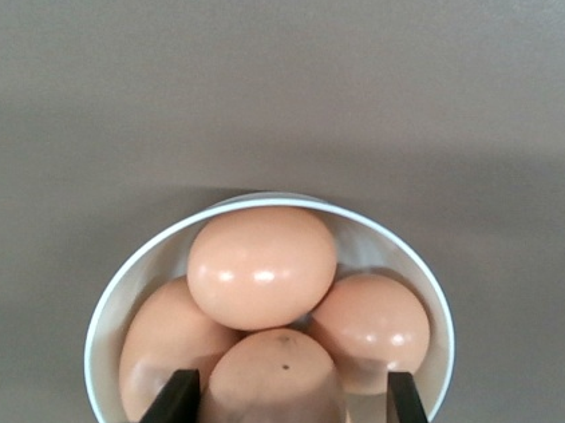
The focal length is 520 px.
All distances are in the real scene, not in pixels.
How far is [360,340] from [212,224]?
0.061 m

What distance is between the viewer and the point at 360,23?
0.585 feet

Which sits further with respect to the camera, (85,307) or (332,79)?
(85,307)

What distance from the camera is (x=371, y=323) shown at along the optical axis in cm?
17.0

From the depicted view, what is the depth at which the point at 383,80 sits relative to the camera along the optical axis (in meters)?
0.185

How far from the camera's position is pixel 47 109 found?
0.608ft

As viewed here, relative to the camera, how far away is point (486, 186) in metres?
0.199

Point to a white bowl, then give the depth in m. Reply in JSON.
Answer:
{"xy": [438, 316], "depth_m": 0.171}

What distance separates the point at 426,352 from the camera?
0.176 m

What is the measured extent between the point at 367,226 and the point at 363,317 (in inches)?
1.20

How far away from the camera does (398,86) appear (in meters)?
0.186

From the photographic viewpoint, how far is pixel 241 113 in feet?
0.615

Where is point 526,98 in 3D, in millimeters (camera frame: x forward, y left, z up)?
(188, -93, 43)

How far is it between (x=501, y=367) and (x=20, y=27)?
232mm

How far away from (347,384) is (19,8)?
0.537ft

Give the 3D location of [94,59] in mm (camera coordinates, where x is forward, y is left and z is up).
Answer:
(180, 63, 51)

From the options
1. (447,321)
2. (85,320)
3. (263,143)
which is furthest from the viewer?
(85,320)
